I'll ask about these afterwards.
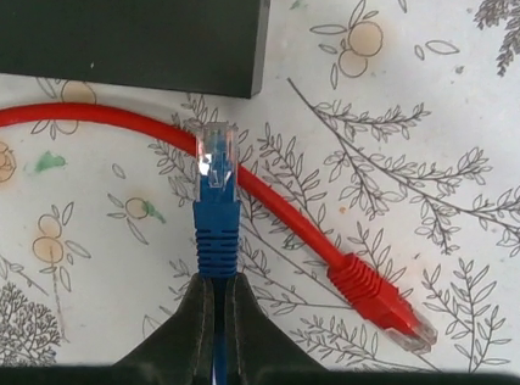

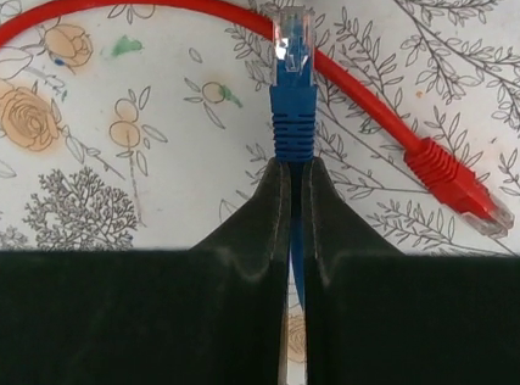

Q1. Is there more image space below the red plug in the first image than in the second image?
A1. no

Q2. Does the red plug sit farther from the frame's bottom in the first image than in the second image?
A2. no

